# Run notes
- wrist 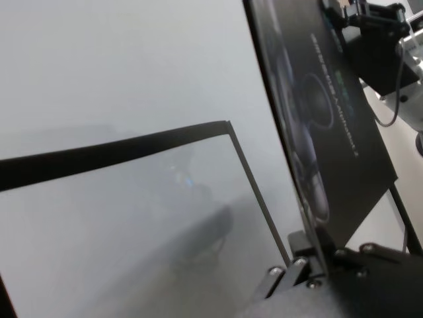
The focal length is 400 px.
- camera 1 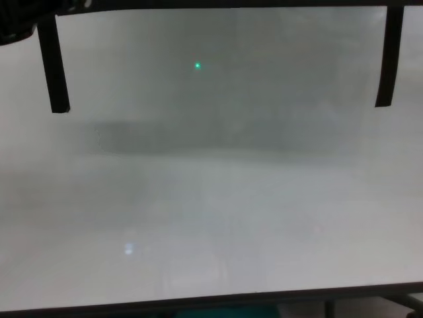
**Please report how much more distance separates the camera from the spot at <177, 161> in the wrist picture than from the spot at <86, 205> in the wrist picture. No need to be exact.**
~10 cm

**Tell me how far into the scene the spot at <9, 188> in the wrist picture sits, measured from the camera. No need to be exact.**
~21 cm

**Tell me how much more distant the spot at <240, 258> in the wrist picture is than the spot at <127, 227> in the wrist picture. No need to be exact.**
~11 cm

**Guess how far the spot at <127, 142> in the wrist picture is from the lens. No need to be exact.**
~30 cm

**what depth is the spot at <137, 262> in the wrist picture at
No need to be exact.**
~27 cm

